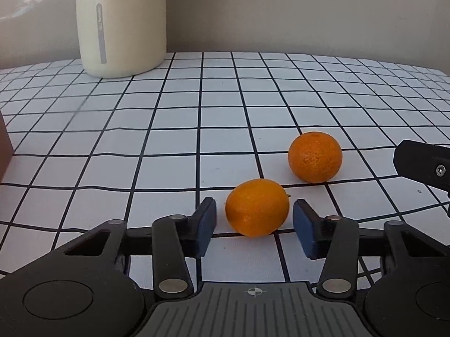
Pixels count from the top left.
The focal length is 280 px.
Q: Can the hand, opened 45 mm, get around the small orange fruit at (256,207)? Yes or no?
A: yes
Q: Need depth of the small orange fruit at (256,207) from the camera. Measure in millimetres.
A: 136 mm
